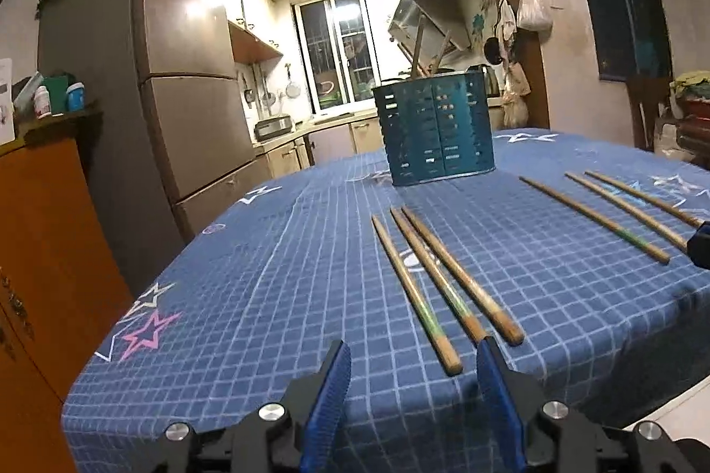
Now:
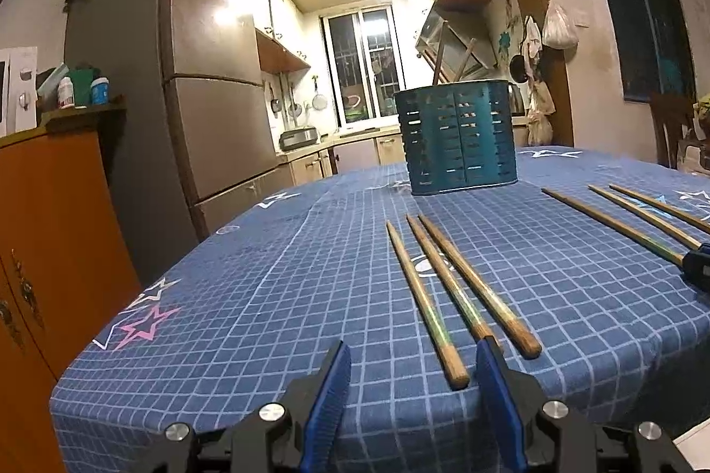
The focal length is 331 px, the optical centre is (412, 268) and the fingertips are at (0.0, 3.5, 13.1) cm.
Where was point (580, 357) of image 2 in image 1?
[558, 342]
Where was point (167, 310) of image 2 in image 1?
[167, 316]
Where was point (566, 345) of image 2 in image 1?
[545, 332]
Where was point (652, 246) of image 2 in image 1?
[626, 235]
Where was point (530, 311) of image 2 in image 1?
[512, 301]
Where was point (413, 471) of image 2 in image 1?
[417, 448]
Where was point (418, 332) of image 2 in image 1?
[412, 325]
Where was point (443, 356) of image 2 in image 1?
[437, 347]
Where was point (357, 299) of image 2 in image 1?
[352, 296]
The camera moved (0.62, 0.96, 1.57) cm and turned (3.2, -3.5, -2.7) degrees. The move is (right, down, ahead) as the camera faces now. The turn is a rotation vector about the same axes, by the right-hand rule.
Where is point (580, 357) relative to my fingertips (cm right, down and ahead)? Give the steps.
Match in image 1: (558, 342)
Lens distortion: too large to triangulate
Depth: about 11.7 cm
Right of the camera: about 6.7 cm
Down from the camera: about 3.6 cm
From the fingertips = (right, down, depth) - fingertips = (6.7, 3.6, 11.7) - (0.0, 3.5, 13.1) = (6.7, 0.1, -1.4) cm
Would closing now pinch that exact spot? no
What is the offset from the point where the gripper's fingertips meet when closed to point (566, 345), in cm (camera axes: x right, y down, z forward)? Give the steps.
Match in image 1: (545, 332)
Lens distortion: noticeable, but triangulation still works here
Corrected for the turn = (545, 332) rotated by (-3.2, 3.5, 2.7) degrees = (567, 360)
Shift in y = 360 - 345 = 15 px
Pixels from centre = 360 - 268 = 92 px
Depth = (focal length * move down - pixels from centre * move ahead) / shift = (331 * 0.96 - 92 * 1.57) / 15 = (317.76 - 144.44) / 15 = 173.32 / 15 = 11.6 cm
Right of the camera: about 5.9 cm
Down from the camera: about 3.0 cm
From the fingertips = (right, down, depth) - fingertips = (5.9, 3.0, 11.6) - (0.0, 3.5, 13.1) = (5.9, -0.5, -1.5) cm
Would closing now pinch that exact spot? no
